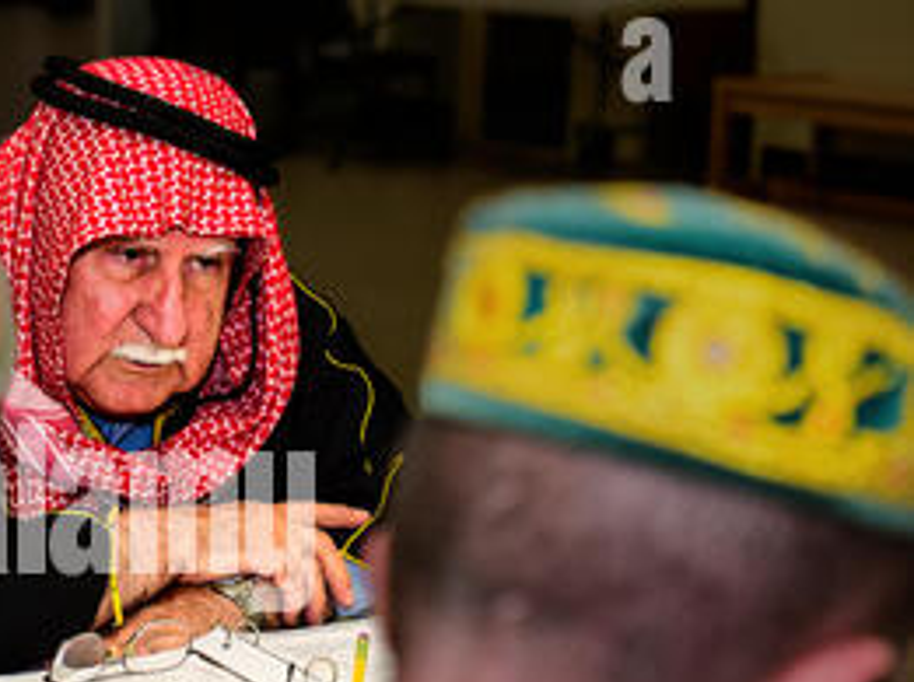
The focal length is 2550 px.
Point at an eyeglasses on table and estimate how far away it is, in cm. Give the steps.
Pixel: (166, 659)
Edges: (50, 666), (337, 666)
Size in the image = 337 - 50 = 287 px
Physical size ~ 19.4 cm
Depth = focal length * physical size / size in the image = 2550 * 19.4 / 287 = 172.4 cm
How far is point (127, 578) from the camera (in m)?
1.800
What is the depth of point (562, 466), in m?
1.026
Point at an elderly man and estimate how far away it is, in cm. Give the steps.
Pixel: (155, 389)
Edges: (120, 634), (190, 68)
Size in the image = sqrt((190 - 120)**2 + (634 - 68)**2) = 570 px
Physical size ~ 44.2 cm
Depth = focal length * physical size / size in the image = 2550 * 44.2 / 570 = 197.7 cm
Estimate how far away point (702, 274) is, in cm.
102.7
